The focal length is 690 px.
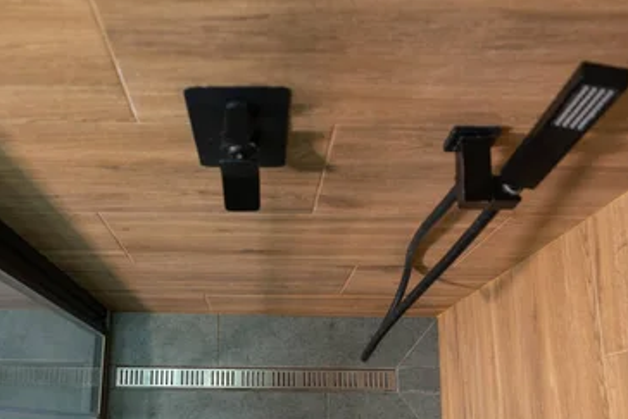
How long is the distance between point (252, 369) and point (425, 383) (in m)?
0.63

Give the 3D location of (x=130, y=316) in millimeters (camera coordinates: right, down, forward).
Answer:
(-686, 399, 2504)

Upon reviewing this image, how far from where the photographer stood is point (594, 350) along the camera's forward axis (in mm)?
1443

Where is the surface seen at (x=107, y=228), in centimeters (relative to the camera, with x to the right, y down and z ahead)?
(-45, 4, 148)

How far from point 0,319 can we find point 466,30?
1254mm

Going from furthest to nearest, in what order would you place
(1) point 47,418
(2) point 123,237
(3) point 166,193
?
(1) point 47,418 > (2) point 123,237 > (3) point 166,193

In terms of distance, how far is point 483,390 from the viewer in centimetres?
210

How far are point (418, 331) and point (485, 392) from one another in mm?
542

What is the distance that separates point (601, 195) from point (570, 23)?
2.05ft

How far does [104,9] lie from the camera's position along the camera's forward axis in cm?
72

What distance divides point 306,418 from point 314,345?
10.3 inches

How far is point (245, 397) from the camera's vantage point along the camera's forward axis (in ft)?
8.08

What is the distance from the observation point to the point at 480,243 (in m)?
1.67

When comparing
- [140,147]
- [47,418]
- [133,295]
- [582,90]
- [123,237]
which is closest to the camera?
[582,90]

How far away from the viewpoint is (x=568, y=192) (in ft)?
4.32

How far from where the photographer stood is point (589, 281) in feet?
4.82

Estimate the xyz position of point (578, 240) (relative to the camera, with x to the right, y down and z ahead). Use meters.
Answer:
(0.55, 0.07, 1.51)

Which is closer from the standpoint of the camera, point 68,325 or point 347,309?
point 68,325

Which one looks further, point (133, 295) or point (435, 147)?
point (133, 295)

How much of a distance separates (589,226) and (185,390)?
1549 mm

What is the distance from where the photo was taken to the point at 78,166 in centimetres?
113

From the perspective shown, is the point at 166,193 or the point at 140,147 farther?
the point at 166,193

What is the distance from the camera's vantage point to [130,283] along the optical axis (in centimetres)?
203
